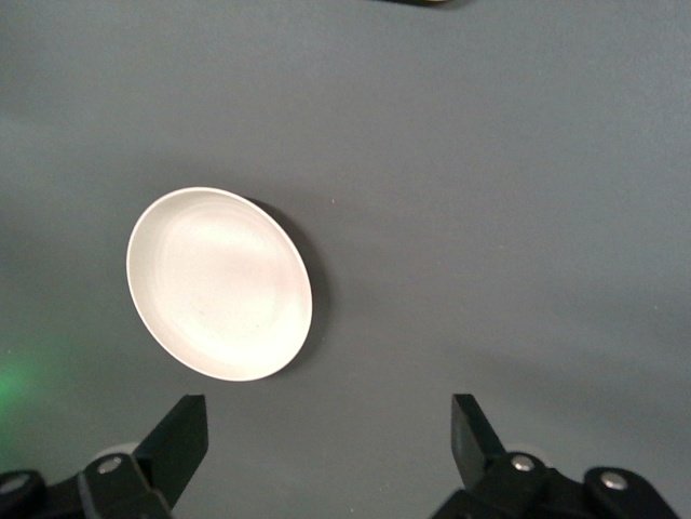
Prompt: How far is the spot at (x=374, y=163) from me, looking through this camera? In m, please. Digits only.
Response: 0.353

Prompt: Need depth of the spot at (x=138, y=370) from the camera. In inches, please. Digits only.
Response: 19.4

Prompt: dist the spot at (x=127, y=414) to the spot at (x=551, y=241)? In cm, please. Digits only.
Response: 52.3

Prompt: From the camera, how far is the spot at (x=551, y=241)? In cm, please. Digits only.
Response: 33.8

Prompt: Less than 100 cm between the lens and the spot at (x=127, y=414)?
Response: yes

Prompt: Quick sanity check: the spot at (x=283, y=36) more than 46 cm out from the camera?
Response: no

